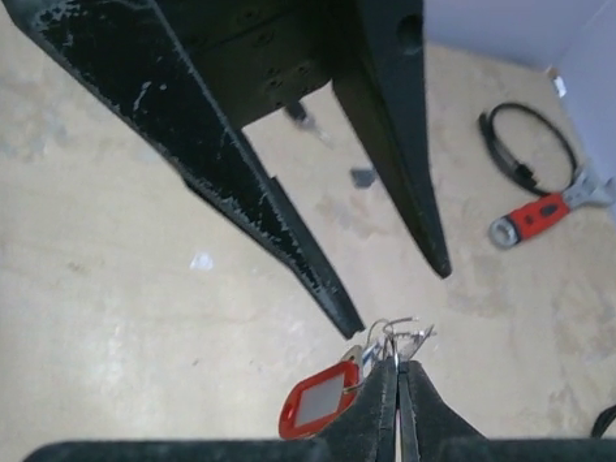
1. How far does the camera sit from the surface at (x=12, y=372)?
~38.9 centimeters.
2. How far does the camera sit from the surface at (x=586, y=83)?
~78.4 centimeters.
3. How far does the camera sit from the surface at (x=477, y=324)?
~52.6 centimeters.
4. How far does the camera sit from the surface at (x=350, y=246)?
~52.7 centimeters.
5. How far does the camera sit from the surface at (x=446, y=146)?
~64.8 centimeters.
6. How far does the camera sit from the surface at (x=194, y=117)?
~13.1 centimeters.
